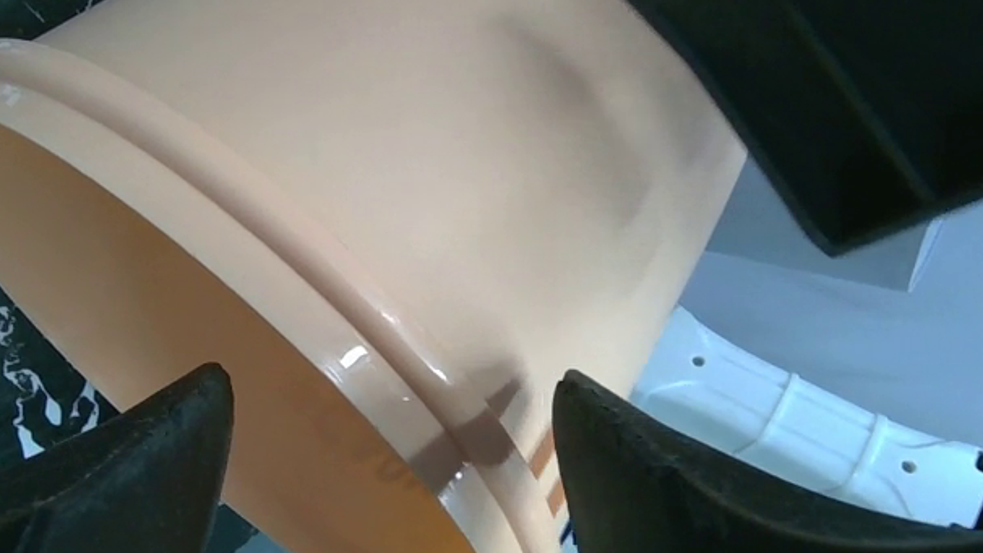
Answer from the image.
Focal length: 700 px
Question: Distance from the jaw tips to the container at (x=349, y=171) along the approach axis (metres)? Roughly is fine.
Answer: 0.03

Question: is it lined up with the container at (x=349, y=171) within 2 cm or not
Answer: no

